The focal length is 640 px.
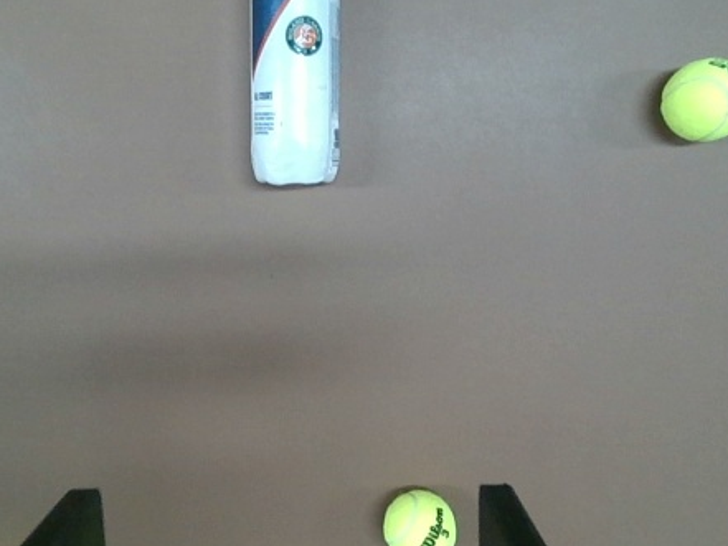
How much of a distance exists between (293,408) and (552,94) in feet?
1.228

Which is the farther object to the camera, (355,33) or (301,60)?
(355,33)

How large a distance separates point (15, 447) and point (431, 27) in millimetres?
571

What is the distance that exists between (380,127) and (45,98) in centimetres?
30.7

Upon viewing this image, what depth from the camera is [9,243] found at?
0.589 meters

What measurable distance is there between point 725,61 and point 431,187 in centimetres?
25.4

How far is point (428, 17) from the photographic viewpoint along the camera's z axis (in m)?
0.554

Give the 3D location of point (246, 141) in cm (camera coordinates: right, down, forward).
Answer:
(-10.7, -12.0, 57.3)

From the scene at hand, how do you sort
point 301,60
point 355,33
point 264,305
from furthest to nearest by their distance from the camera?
point 264,305 > point 355,33 > point 301,60

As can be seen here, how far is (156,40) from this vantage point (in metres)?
0.557

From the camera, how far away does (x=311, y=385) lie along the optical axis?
0.614 metres

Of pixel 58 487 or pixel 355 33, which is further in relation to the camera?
pixel 58 487

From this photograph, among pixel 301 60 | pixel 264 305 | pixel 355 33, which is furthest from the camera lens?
pixel 264 305

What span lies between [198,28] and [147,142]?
112 mm

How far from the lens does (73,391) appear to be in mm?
615

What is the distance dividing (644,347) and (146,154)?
0.495 metres

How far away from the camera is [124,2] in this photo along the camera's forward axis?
55.0 cm

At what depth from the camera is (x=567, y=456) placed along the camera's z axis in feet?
2.055

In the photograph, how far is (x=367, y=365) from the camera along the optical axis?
610mm

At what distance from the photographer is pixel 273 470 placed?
2.066ft

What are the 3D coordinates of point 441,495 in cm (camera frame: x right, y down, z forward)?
(7.6, 21.9, 63.4)

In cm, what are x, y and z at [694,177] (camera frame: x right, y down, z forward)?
(29.3, -8.5, 57.8)

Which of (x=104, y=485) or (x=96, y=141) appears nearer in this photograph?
(x=96, y=141)
